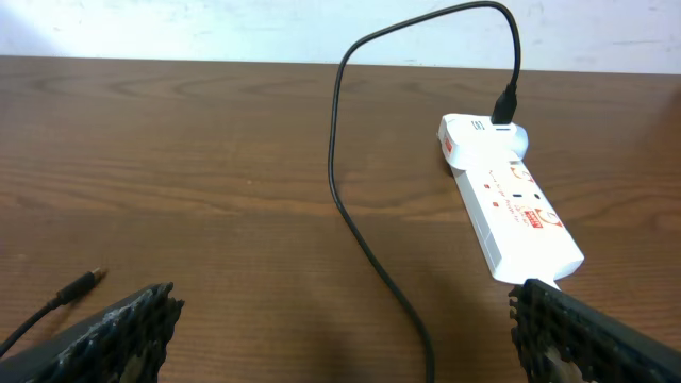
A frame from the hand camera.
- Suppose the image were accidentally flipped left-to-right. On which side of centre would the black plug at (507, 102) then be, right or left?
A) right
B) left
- B
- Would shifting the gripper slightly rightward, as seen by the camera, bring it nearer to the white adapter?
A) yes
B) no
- A
